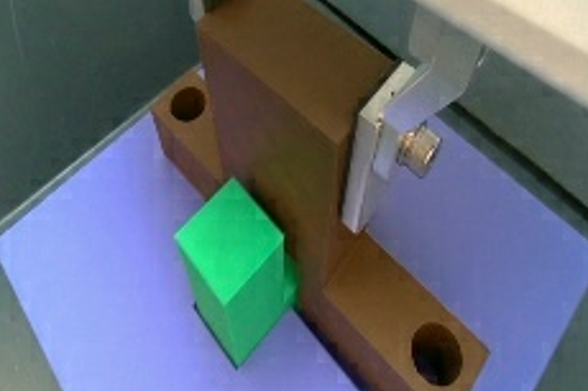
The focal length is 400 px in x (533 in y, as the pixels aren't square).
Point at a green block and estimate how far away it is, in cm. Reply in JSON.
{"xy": [231, 264], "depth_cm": 14.6}
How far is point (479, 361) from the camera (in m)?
0.155
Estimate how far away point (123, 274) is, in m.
0.205
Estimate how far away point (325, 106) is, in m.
0.114
